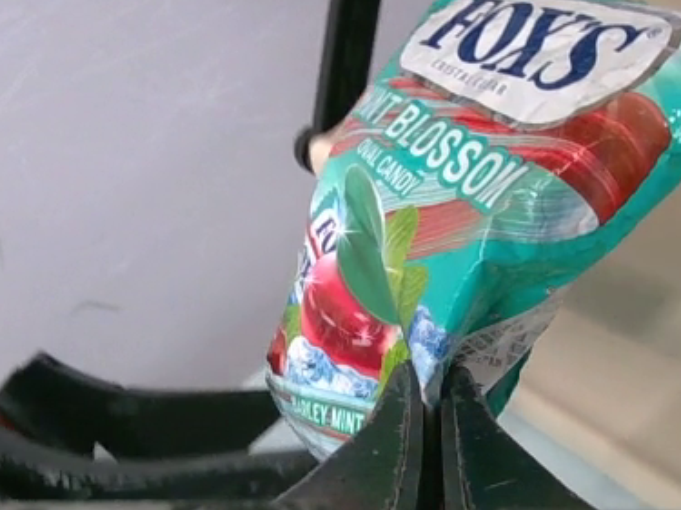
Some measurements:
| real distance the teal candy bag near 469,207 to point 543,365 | 358 mm |
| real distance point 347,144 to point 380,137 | 12 mm |
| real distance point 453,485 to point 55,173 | 536 mm |
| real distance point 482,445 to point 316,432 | 98 mm |
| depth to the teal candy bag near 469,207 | 132 mm |
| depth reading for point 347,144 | 184 mm |
